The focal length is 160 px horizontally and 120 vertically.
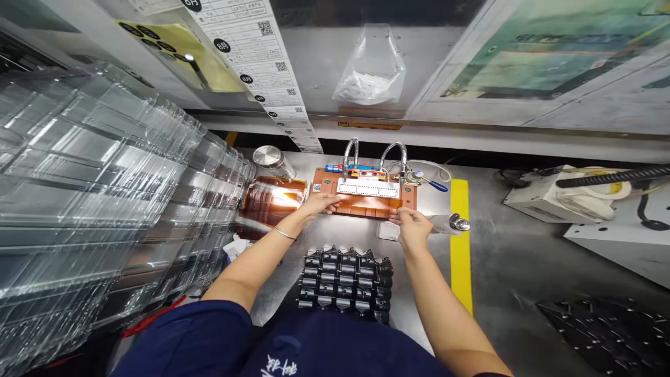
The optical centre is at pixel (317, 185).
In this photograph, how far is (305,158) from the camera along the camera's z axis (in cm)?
62.7

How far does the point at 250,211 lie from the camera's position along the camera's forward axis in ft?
1.798

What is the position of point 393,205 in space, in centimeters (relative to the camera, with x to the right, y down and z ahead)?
(21.1, 7.2, 45.4)

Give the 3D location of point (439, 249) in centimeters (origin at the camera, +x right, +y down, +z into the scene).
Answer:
(36.4, 25.2, 49.1)

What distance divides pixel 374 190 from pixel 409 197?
106mm

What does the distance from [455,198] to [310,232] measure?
1.732 ft

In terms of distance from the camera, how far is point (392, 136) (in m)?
0.458

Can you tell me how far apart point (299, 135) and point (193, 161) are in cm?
28.5

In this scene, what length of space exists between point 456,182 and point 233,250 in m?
0.757

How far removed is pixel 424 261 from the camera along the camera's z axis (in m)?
0.326

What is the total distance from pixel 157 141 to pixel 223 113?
0.755 feet

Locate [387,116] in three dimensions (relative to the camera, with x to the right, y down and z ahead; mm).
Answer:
(141, -185, 333)

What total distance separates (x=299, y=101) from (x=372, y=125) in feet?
0.589

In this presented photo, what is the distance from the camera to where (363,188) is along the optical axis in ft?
1.488

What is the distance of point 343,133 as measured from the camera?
460 mm

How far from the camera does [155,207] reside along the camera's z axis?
0.906ft

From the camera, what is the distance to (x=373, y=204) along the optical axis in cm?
40.2

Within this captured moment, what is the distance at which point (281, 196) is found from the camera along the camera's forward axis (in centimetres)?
58.1
